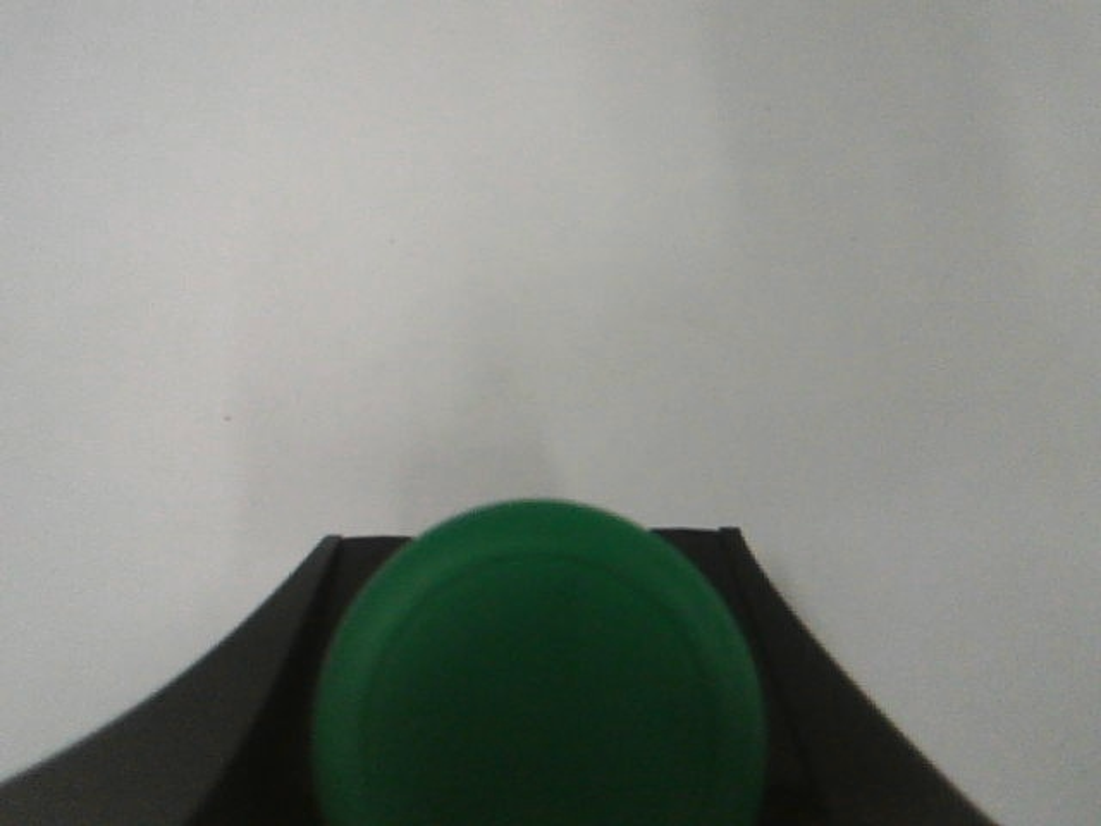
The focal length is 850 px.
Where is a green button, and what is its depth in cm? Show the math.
Pixel: (537, 670)
Endpoints: (325, 663), (752, 663)
Span in the image = 752 - 325 = 427 px
Physical span ≈ 4.0 cm
Depth = focal length * physical span / span in the image = 850 * 4.0 / 427 = 8.0 cm
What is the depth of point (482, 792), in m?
0.073
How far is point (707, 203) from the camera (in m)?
0.165
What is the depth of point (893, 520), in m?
0.153
